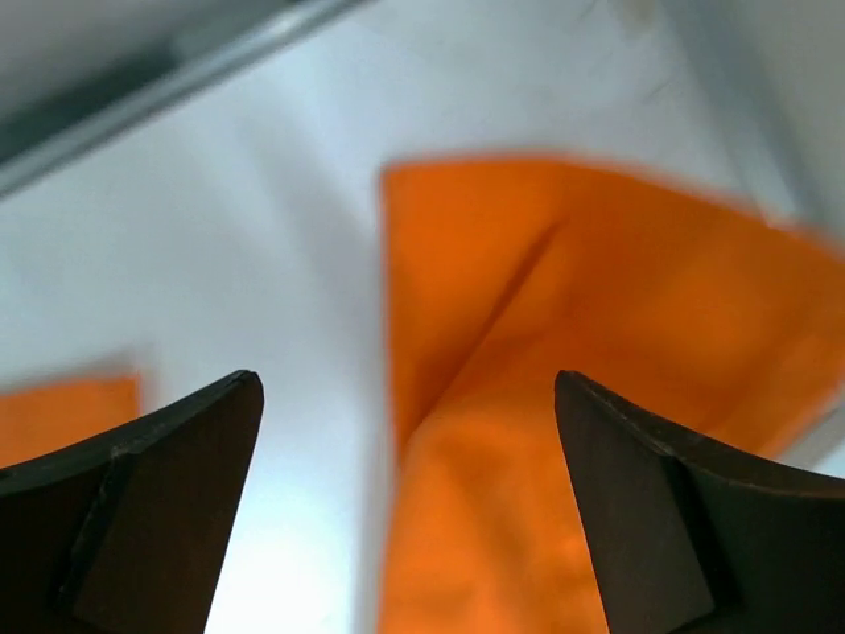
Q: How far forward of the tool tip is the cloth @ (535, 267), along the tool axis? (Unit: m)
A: 0.109 m
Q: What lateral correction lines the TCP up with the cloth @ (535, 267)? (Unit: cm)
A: 6.3 cm right
